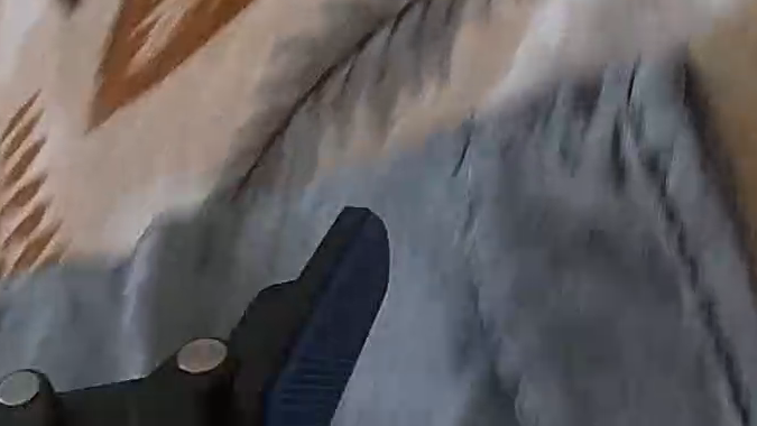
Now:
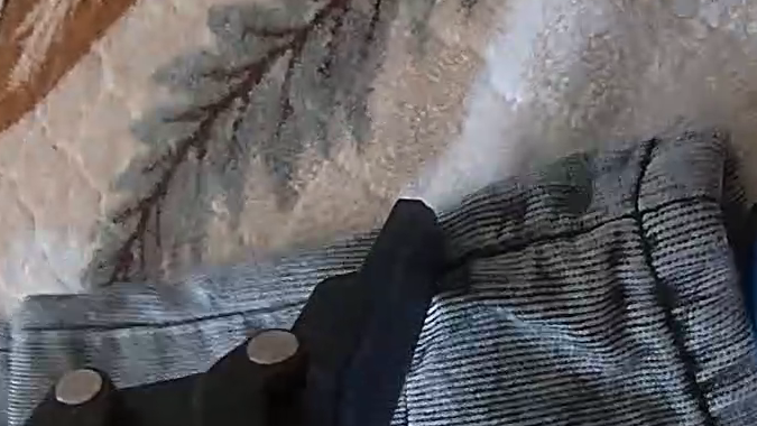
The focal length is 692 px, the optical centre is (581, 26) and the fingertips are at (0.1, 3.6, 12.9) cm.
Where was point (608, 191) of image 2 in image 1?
[609, 101]
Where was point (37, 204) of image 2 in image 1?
[156, 158]
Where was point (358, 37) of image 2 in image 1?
[440, 14]
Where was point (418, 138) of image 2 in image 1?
[484, 76]
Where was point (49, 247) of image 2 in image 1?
[168, 188]
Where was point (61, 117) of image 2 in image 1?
[179, 91]
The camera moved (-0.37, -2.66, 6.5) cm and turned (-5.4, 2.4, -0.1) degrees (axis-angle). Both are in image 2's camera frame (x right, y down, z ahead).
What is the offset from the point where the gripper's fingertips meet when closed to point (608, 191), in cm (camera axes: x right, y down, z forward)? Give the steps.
Match in image 1: (609, 101)
Lens distortion: small
With the camera's turn undone = (609, 101) rotated by (5.4, -2.4, 0.1) degrees = (580, 35)
Disparity in y = 35 - 191 = -156 px
Pixels from centre = 35 - 26 = 9 px
Depth = (focal length × move down - pixels from centre × move ahead) / disparity = (692 × (-2.66) - 9 × 6.5) / (-156) = (-1840.72 - 58.5) / (-156) = -1899.22 / (-156) = 12.2 cm
Right of the camera = (x - centre x) × depth / focal length = (608 - 581) × 12.2 / 692 = 0.5 cm
Down from the camera = (y - centre y) × depth / focal length = (191 - 26) × 12.2 / 692 = 2.9 cm
Offset = (right, down, depth) - fingertips = (0.5, 2.9, 12.2) - (0.1, 3.6, 12.9) = (0.4, -0.7, -0.7) cm
Between the fingers? yes
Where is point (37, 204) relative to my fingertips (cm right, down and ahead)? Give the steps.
Match in image 1: (156, 158)
Lens distortion: too large to triangulate
Depth by eye ≈ 16.8 cm
Right of the camera ≈ -17.7 cm
Down from the camera ≈ 5.8 cm
Offset = (right, down, depth) - fingertips = (-17.7, 5.8, 16.8) - (0.1, 3.6, 12.9) = (-17.8, 2.2, 3.9) cm
Between the fingers? no
